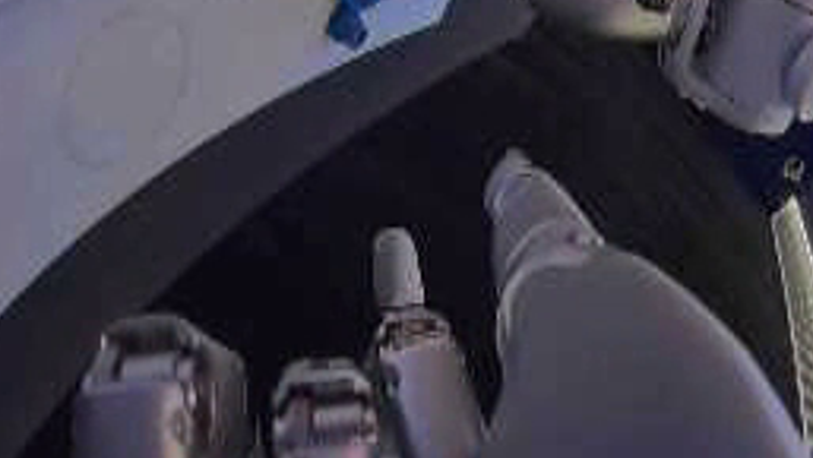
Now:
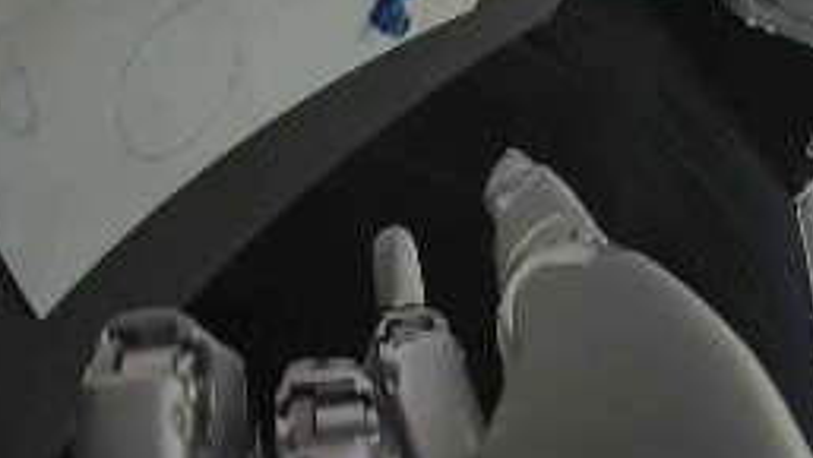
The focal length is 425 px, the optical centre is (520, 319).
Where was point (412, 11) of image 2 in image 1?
[370, 21]
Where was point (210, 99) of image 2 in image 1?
[158, 106]
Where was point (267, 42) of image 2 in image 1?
[216, 50]
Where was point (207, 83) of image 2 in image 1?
[154, 91]
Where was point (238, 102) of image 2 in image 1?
[188, 110]
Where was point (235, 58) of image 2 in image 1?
[183, 66]
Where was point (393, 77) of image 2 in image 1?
[355, 87]
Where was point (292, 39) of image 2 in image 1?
[243, 47]
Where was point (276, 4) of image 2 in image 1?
[225, 13]
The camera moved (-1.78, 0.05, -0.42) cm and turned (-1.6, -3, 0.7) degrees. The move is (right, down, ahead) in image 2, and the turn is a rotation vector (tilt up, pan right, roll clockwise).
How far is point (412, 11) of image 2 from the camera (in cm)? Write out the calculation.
In image 1: (370, 21)
Lens distortion: too large to triangulate
Estimated depth ≈ 28.2 cm
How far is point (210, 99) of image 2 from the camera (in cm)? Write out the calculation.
In image 1: (158, 106)
Lens distortion: too large to triangulate
Estimated depth ≈ 15.7 cm
